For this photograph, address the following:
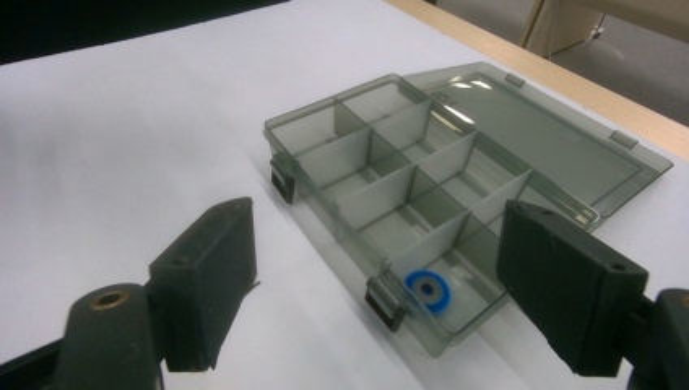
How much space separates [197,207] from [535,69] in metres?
0.425

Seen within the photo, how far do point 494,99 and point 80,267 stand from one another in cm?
38.0

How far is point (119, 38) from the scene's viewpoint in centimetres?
49.8

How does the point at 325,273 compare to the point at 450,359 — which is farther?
the point at 325,273

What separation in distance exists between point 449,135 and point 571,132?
0.127 meters

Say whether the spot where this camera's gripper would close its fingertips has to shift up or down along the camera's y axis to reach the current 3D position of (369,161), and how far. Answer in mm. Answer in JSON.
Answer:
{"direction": "up", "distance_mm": 34}

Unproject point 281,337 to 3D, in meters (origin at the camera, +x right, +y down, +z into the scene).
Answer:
(-0.036, 0.082, 0.203)

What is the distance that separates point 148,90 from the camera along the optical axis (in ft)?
1.205

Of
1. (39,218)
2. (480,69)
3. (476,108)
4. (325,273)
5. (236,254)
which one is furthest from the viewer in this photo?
(480,69)

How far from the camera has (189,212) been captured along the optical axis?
0.262m

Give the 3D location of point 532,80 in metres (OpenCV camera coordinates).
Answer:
(0.224, -0.136, 0.417)

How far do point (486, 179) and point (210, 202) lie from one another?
0.220m

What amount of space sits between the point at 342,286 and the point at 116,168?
0.700 ft

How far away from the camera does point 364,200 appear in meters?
0.232

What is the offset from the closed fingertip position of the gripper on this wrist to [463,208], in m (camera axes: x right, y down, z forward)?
(0.065, 0.002, 0.103)

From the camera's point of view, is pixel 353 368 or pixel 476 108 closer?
pixel 353 368

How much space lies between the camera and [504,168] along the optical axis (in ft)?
0.859

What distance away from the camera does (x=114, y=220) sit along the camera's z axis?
0.836 feet

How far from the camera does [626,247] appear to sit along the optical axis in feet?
0.821

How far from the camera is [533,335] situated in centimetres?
20.8

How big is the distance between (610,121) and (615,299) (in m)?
0.363

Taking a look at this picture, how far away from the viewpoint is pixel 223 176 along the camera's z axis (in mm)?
287

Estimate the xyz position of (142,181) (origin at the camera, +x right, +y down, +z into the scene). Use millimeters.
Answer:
(-161, -11, 281)

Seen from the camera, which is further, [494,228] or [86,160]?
[86,160]

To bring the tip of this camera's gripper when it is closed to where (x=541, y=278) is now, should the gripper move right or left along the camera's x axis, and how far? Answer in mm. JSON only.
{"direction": "right", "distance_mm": 37}

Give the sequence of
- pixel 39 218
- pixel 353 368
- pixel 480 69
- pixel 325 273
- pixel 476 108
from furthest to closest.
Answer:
pixel 480 69 → pixel 476 108 → pixel 39 218 → pixel 325 273 → pixel 353 368

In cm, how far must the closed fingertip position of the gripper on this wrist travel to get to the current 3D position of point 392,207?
15.1
